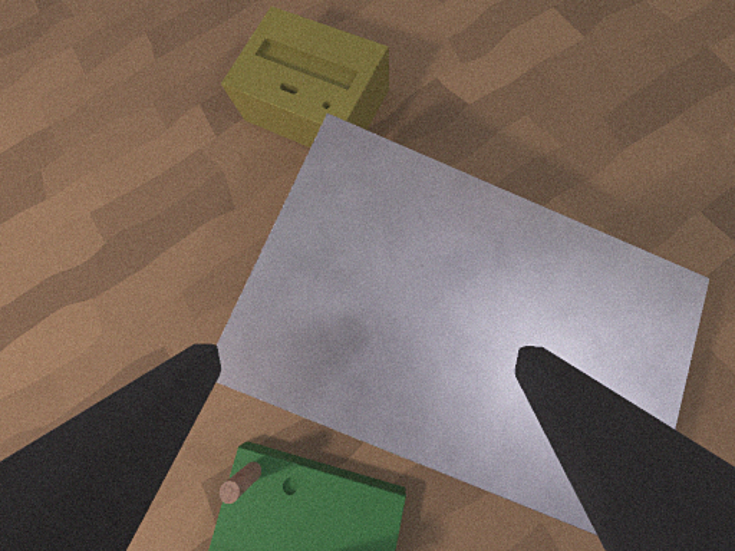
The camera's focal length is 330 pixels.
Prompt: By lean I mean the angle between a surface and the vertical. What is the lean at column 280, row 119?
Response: 0 degrees

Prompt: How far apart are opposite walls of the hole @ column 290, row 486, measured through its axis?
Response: 1 cm

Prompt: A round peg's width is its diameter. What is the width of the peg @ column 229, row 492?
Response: 1 cm

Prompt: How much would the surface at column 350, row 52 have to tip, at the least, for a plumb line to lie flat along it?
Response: 90 degrees

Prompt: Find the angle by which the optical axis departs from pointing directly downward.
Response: 13 degrees

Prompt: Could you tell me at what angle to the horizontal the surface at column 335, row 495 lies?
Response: 0 degrees

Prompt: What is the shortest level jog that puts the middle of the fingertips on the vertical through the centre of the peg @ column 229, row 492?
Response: 11 cm

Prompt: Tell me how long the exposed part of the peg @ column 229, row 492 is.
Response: 3 cm

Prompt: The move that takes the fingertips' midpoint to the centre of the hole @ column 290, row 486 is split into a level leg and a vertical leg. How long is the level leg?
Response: 10 cm

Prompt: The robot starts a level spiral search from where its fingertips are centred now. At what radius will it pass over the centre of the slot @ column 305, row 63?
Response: 21 cm

